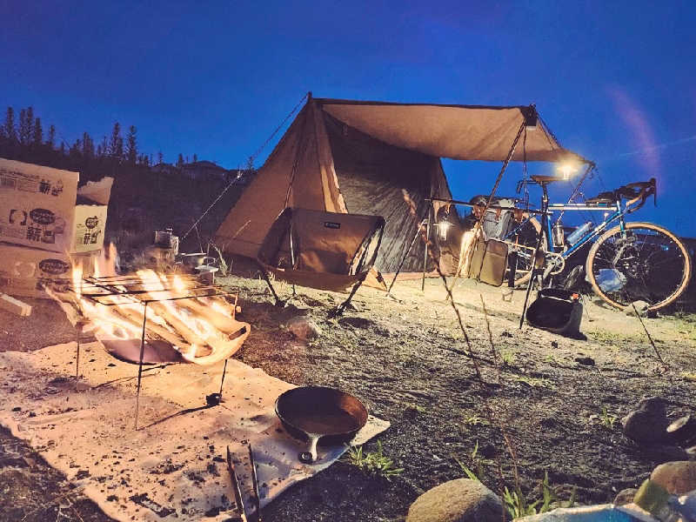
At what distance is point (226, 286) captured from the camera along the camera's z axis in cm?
478

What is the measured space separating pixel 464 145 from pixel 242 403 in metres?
5.19

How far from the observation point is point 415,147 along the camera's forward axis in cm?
676

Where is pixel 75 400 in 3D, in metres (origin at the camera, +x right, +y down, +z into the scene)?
(-1.42, 0.73, 2.13)

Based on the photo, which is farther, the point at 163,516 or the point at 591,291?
the point at 591,291

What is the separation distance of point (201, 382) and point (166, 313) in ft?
1.69

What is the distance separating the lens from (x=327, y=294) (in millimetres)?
5281

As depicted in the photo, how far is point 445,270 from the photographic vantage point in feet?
25.6

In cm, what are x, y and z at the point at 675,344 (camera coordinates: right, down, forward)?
(338, 86, 423)

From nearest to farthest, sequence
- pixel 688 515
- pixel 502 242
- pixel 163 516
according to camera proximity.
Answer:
pixel 688 515, pixel 163 516, pixel 502 242

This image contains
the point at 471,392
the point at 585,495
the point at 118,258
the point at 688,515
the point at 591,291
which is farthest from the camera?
the point at 591,291

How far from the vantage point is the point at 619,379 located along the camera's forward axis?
312 centimetres

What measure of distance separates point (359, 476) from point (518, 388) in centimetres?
155

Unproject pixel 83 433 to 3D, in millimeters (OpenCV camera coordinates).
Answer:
(-1206, 786, 1862)

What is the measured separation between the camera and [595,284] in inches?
218

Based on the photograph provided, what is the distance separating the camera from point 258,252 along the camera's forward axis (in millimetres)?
4133

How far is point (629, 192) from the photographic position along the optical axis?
516 cm

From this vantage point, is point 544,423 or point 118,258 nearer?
point 544,423

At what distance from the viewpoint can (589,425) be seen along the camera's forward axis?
2355mm

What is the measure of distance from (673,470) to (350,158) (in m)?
5.56

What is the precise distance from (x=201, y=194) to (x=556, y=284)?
13.5 metres

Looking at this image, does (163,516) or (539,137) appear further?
(539,137)

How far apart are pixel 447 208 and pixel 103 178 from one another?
385 cm
